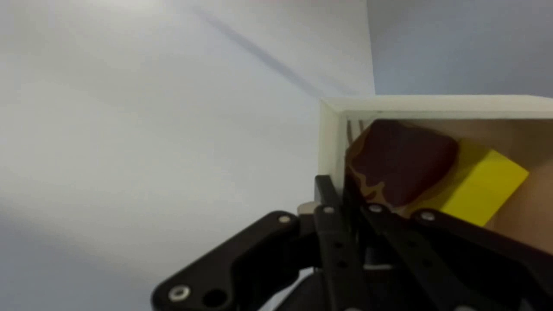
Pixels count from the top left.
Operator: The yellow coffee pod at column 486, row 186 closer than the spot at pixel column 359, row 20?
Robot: Yes
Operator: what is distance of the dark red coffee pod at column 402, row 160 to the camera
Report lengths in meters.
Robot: Roughly 0.193 m from the viewpoint.
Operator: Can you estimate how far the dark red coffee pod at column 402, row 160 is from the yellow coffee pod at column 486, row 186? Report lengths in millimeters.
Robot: Around 52 mm, point to point.
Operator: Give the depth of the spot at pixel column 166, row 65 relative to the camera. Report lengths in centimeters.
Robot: Estimated at 53.1 cm.
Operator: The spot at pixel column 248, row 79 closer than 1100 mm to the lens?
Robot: Yes
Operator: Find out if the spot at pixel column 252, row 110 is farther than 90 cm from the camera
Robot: No
